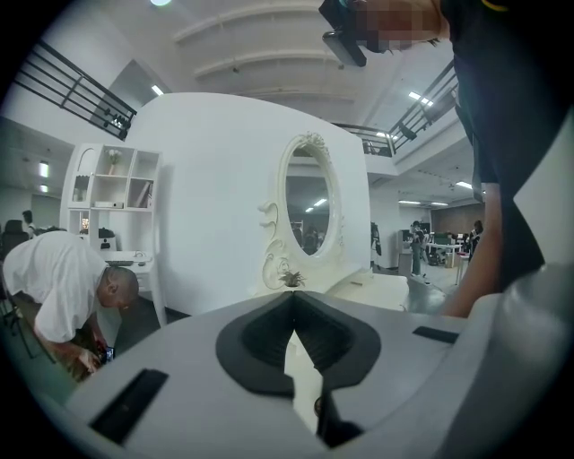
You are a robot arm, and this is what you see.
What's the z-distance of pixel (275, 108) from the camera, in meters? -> I'd say 1.238 m.
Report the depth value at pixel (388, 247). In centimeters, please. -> The camera is 385.6 cm from pixel (388, 247).
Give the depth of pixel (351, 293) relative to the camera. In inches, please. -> 24.8 in.
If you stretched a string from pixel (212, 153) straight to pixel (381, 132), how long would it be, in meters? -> I'd say 4.256 m.
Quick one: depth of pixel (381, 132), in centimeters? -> Estimated at 289.0 cm.
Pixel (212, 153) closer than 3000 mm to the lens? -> Yes.
